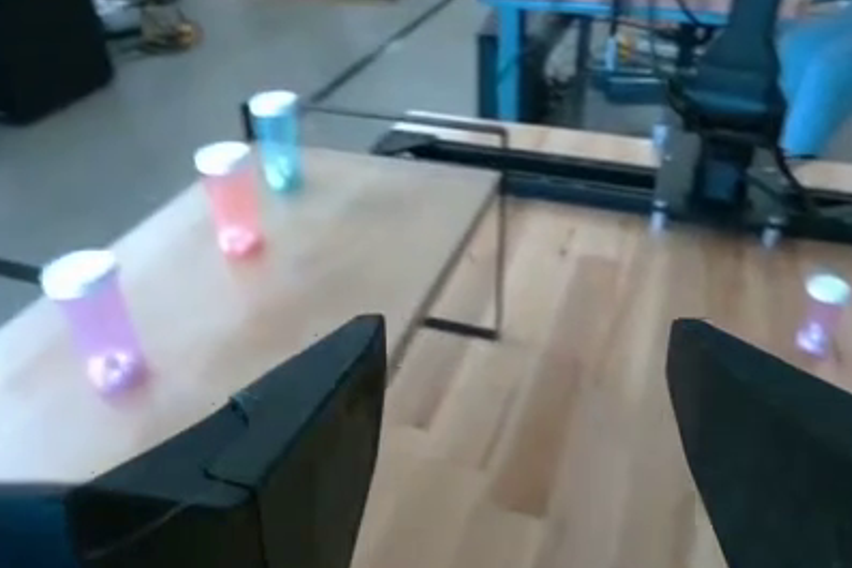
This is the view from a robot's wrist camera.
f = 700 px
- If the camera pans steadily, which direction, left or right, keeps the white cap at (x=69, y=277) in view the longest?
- left
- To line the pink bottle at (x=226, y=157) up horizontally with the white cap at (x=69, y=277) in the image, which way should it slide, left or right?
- left
